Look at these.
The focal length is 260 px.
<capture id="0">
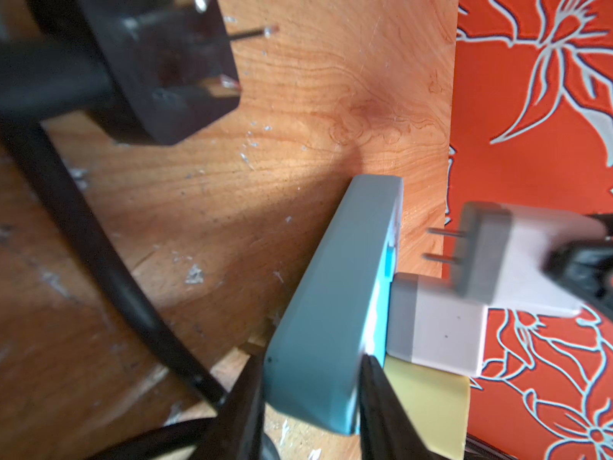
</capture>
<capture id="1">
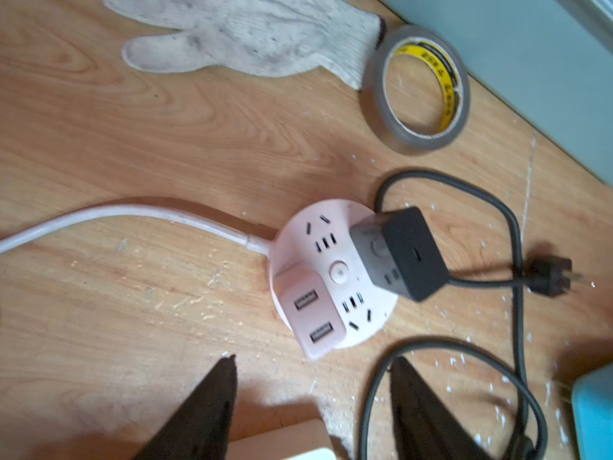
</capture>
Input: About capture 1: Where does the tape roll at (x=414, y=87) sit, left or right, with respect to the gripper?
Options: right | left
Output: right
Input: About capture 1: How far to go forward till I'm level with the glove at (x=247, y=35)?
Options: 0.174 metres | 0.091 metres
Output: 0.174 metres
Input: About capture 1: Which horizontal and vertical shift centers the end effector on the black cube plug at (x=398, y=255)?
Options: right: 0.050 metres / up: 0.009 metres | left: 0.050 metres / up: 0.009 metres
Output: right: 0.050 metres / up: 0.009 metres
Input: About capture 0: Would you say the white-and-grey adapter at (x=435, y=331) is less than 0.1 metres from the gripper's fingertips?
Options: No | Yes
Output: Yes
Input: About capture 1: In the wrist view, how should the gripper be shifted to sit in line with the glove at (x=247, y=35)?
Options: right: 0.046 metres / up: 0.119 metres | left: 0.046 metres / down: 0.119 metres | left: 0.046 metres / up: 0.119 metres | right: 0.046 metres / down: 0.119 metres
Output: left: 0.046 metres / up: 0.119 metres
